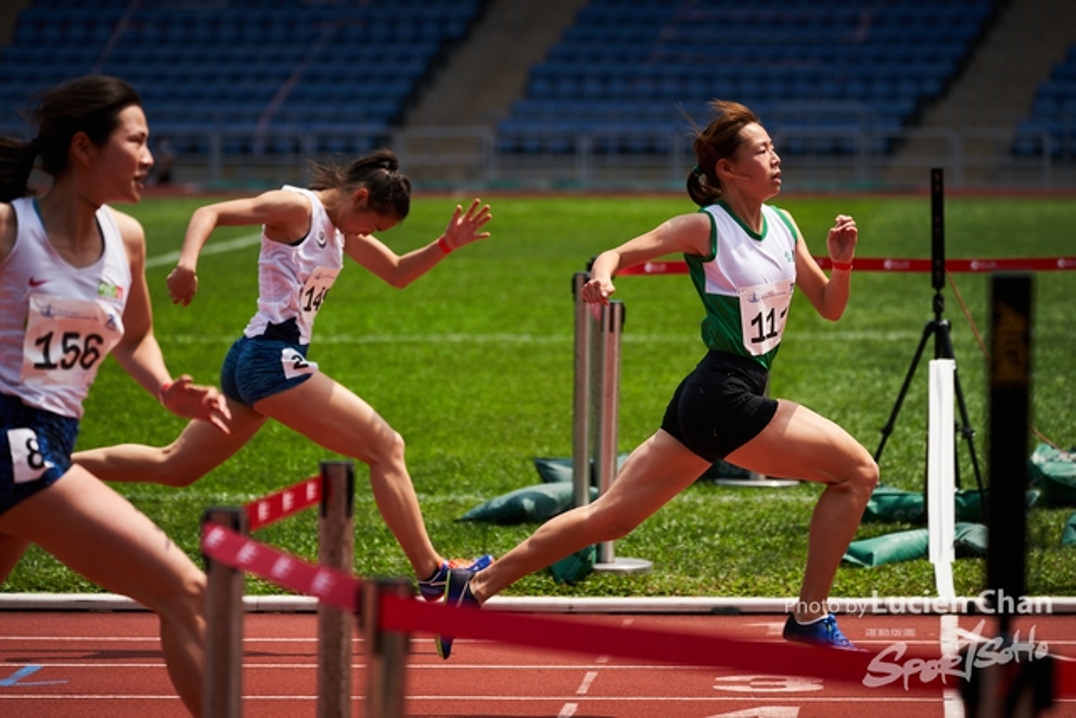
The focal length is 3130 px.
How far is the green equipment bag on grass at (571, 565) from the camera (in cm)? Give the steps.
Opposite edges: (549, 574), (596, 551)
True size ≈ 24.8 cm
Apparent size = sqrt((596 - 549)^2 + (574 - 551)^2) = 52 px
Distance from the camera = focal length * true size / apparent size = 3130 * 24.8 / 52 = 1492.8 cm
